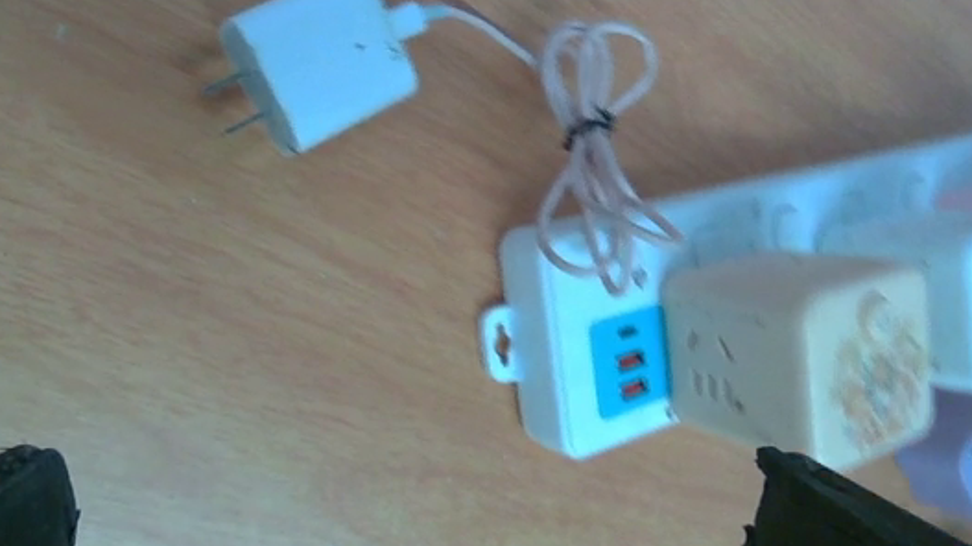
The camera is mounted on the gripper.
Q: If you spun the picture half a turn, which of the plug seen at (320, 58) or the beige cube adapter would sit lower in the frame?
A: the plug
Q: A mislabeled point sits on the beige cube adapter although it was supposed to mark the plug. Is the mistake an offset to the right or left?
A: right
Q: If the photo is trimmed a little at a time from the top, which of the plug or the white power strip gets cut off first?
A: the plug
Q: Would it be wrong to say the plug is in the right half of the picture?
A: yes
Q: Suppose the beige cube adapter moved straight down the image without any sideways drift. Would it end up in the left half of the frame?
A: no
